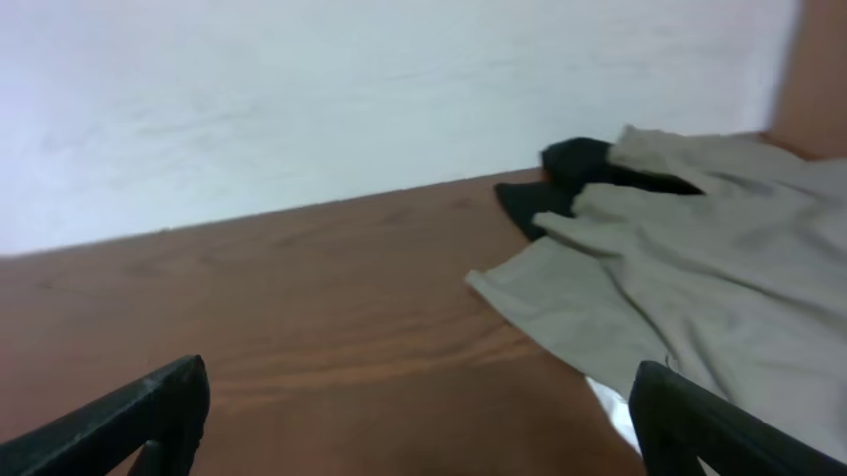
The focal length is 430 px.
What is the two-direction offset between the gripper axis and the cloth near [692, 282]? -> right 18.9 cm, then down 8.1 cm
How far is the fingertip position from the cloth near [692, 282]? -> 27.7 cm
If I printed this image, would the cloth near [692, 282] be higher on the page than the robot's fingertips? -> yes
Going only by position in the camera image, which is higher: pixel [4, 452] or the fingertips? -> the fingertips
